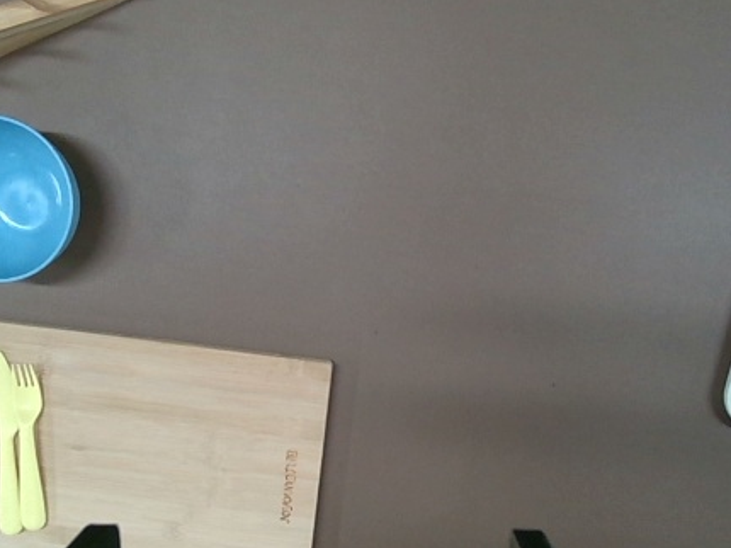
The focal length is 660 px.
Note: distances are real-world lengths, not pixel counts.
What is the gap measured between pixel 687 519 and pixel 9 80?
28.92 inches

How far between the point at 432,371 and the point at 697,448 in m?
0.26

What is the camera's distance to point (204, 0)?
1.902 ft

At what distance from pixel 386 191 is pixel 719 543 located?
0.45 metres

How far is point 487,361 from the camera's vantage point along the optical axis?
596 mm

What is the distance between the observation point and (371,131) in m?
0.58

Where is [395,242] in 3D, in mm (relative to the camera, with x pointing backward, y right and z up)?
(-590, 26, 27)

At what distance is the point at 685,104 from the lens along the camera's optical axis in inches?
22.89

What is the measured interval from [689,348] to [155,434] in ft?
1.61

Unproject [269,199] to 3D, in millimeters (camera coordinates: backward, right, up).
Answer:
(-589, -85, 65)

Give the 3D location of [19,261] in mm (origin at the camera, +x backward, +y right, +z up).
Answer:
(-567, -300, 11)

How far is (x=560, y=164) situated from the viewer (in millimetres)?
585

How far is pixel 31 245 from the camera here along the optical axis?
57.4 cm

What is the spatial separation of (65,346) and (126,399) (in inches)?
2.85

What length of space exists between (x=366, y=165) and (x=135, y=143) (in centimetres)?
20.6

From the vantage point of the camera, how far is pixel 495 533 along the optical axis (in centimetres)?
60.4

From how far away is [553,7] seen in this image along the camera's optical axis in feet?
1.90

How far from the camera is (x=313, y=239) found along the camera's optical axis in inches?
23.26
